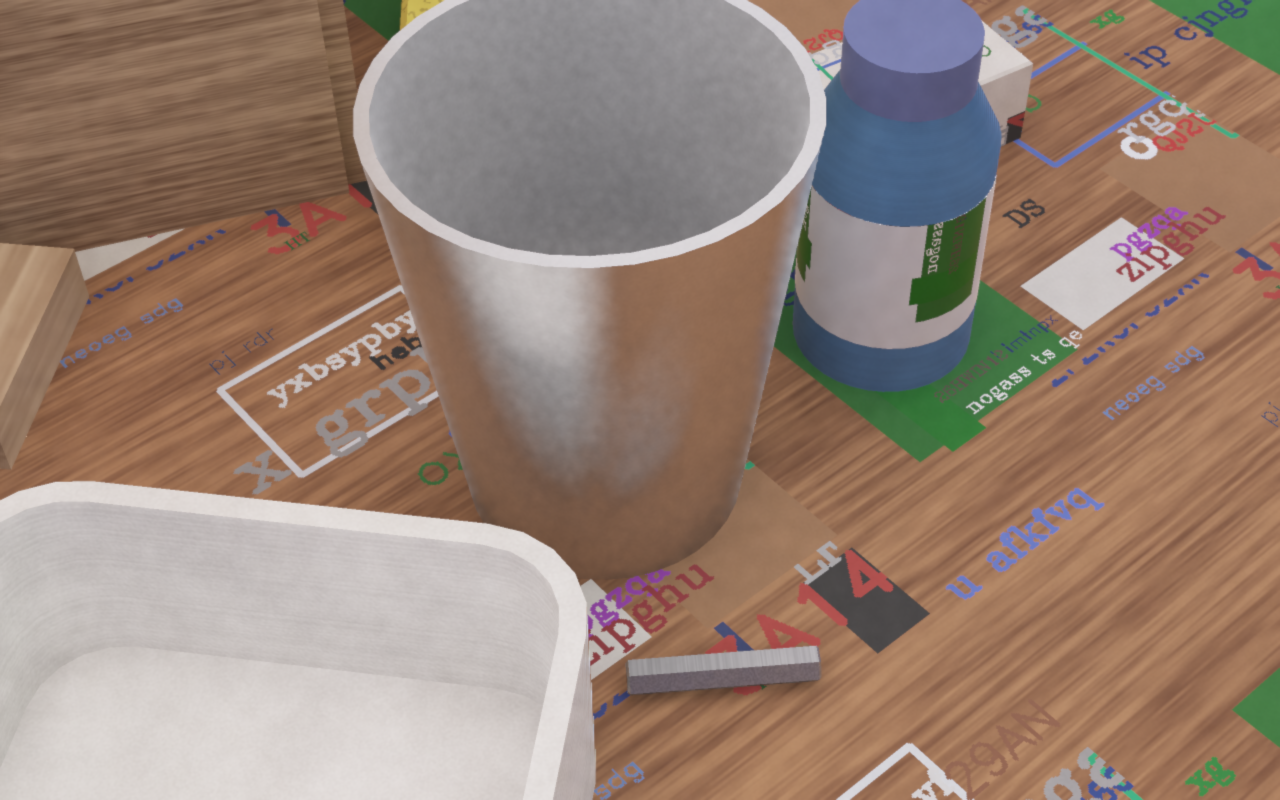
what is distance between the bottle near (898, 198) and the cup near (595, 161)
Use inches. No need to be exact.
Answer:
3 inches
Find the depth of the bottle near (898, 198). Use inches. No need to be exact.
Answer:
16 inches
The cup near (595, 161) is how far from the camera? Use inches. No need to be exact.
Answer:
17 inches
